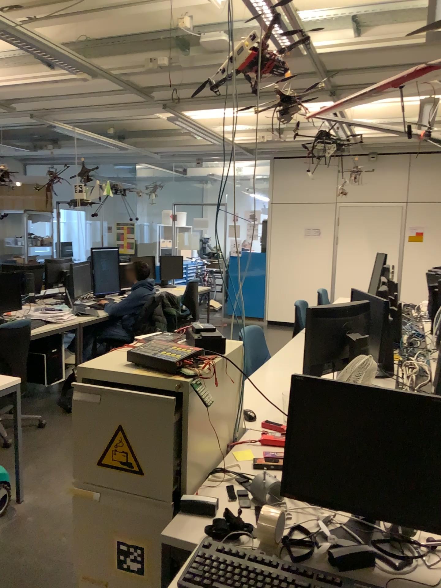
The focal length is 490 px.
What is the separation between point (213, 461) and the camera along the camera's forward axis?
1.77m

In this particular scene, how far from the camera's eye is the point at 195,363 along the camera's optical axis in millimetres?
1663

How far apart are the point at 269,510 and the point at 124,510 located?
1.55 feet

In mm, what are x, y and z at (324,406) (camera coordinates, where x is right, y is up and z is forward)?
(290, -331, 1357)

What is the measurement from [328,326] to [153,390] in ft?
3.82

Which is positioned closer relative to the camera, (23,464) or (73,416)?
(73,416)

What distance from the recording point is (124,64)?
3979 millimetres

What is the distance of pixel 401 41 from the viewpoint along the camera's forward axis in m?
3.36

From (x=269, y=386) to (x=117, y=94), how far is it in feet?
10.6

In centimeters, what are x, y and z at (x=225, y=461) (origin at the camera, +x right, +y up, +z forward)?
(2, -64, 179)

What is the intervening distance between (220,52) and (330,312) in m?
2.38

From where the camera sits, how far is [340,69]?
144 inches

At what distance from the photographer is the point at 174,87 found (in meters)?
4.16

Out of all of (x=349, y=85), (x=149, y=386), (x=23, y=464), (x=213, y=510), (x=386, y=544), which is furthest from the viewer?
(x=349, y=85)

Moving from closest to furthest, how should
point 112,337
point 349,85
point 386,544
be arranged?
point 386,544
point 349,85
point 112,337

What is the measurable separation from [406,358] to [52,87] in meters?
3.87

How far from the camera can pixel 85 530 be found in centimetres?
163

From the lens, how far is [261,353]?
3258 millimetres

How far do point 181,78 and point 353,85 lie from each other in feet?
4.53

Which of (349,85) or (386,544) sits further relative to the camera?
(349,85)

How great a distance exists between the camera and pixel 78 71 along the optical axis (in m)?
3.73

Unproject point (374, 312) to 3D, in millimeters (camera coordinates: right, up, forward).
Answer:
(800, -128, 2520)

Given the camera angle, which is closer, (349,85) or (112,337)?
(349,85)
